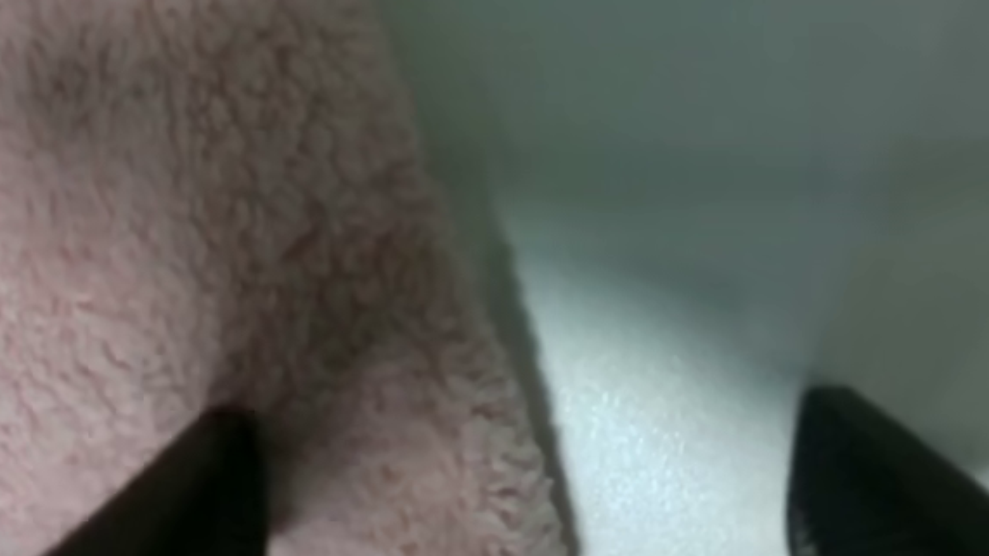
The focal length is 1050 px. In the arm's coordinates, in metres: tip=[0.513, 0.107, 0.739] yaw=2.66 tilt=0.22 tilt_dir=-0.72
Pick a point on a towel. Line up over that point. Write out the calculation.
Towel: at (182, 220)
Spot straight below the gripper: (516, 472)
Gap right in the picture ~ -0.037 m
Gap up in the picture ~ 0.030 m
Picture right, in the arm's axes = (cos(yaw), sin(yaw)) = (cos(2.66), sin(2.66)) = (-0.886, 0.463)
Picture up, in the arm's axes = (-sin(yaw), cos(yaw)) = (-0.463, -0.886)
Move = gap right * picture right + gap up * picture up = -0.037 * (-0.886, 0.463) + 0.030 * (-0.463, -0.886) = (0.019, -0.044) m
Goal = tip + move = (0.513, 0.107) + (0.019, -0.044) = (0.532, 0.063) m
Distance to move = sqrt(0.019**2 + (-0.044)**2) = 0.048 m
Already lined up (within 0.02 m)? 0.048 >= 0.02, so no
